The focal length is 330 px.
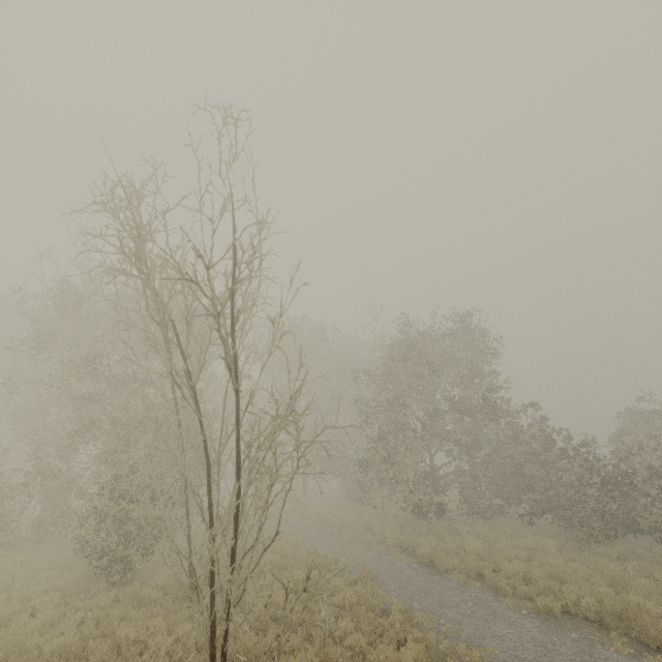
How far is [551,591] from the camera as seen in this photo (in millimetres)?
9828

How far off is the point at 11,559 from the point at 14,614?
24.6 feet

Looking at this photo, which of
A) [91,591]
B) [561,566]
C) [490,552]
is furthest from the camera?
[490,552]

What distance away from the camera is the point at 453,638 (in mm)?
8117

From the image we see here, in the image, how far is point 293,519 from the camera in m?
21.7

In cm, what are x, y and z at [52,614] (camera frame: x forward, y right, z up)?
(850, -716, -729)

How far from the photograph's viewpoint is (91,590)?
403 inches

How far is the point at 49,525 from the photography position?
15.2 metres

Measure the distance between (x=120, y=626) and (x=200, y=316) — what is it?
304 inches

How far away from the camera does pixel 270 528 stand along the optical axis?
17016 mm

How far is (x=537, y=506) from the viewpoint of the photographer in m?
16.6

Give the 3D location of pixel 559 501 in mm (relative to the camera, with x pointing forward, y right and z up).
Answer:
(15352, 10578, -7892)

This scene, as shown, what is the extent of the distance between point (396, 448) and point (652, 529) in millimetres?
10550

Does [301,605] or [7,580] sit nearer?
[301,605]

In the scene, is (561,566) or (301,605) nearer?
(301,605)

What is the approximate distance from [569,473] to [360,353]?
20866mm

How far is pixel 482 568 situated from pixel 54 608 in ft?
43.4

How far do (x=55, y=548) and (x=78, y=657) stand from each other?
429 inches

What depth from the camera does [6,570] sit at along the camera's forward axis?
12188mm

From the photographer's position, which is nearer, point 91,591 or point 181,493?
point 91,591

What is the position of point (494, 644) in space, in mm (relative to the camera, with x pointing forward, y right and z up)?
(7840, 3883, -7436)

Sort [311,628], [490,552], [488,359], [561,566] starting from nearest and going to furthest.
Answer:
[311,628] < [561,566] < [490,552] < [488,359]

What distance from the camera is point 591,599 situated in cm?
906
